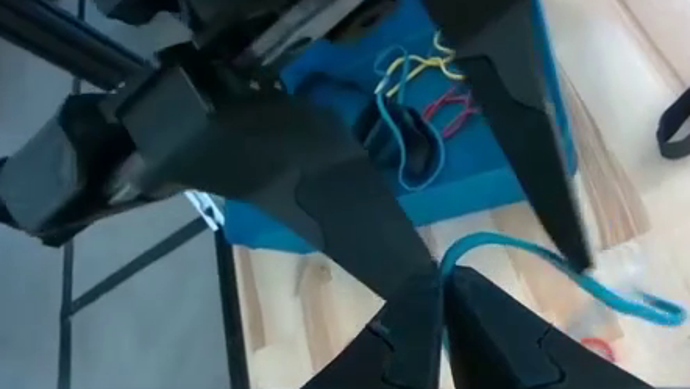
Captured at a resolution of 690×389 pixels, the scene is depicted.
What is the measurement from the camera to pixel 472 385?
81 millimetres

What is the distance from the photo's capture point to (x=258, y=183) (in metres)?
0.119

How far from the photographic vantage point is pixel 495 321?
0.247 ft

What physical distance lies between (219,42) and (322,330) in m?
0.300

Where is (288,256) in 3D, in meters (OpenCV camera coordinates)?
(-0.046, 0.052, 0.432)

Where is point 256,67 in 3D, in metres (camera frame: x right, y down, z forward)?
(-0.021, -0.031, 0.128)

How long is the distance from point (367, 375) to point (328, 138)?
8.3 centimetres

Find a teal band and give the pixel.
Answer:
(598,291)

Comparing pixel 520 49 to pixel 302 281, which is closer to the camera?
pixel 520 49

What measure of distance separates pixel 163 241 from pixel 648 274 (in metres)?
1.926

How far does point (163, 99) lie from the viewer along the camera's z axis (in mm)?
117

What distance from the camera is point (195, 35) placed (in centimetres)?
12.0

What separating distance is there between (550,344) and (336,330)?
32.3 cm

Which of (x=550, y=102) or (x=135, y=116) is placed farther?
(x=135, y=116)

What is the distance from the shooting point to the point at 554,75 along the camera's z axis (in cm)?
33.5

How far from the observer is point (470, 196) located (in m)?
0.308

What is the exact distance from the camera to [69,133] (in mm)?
127

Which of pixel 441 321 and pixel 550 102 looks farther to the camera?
pixel 550 102
